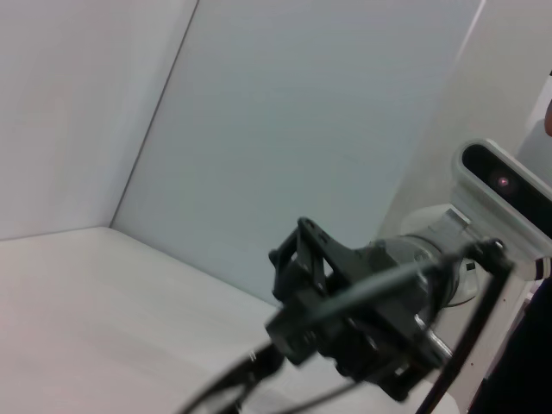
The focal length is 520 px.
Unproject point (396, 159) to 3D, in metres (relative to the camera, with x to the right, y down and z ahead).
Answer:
(0.186, -0.075, 0.780)

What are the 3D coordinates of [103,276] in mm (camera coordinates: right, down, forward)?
(-205, 82, 646)

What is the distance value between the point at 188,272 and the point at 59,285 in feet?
0.855

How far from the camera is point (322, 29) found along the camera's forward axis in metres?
0.781

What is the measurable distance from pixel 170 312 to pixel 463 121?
1261 mm

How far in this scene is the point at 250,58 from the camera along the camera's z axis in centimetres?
80.5

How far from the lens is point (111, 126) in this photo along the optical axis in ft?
2.429

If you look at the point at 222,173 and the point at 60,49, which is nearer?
the point at 60,49

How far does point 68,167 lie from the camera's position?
0.683 meters

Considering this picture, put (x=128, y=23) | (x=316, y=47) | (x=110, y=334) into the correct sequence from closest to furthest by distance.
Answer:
(x=110, y=334) < (x=128, y=23) < (x=316, y=47)

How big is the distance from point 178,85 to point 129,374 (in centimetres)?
50.8

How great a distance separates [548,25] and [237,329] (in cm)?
140.6

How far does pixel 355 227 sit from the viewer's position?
796mm

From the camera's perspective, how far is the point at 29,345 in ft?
1.431

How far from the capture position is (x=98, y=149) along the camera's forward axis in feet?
2.409

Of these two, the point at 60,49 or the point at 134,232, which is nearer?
the point at 60,49

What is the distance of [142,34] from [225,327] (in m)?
0.403

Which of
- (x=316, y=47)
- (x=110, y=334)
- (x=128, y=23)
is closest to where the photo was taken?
(x=110, y=334)

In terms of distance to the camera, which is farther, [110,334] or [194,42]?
[194,42]

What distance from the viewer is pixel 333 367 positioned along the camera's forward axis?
67.2cm

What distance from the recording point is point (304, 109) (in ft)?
2.612

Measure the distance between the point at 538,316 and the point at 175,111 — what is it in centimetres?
91.8

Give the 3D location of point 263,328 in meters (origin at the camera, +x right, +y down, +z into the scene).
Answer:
(-0.009, 0.160, 0.709)
